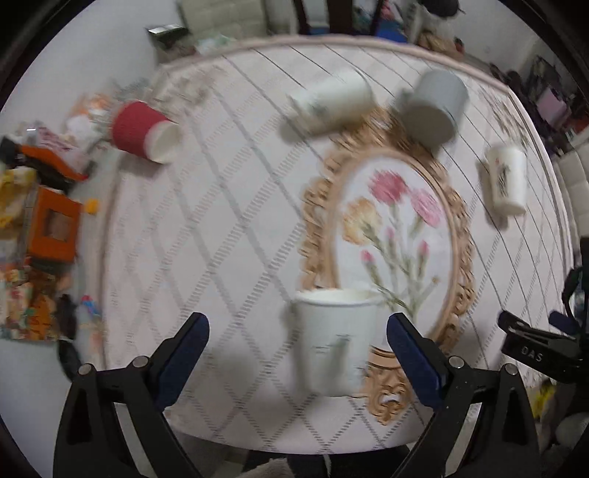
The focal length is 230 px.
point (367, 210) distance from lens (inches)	10.2
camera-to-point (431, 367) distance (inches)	2.6
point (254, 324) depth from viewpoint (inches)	9.6
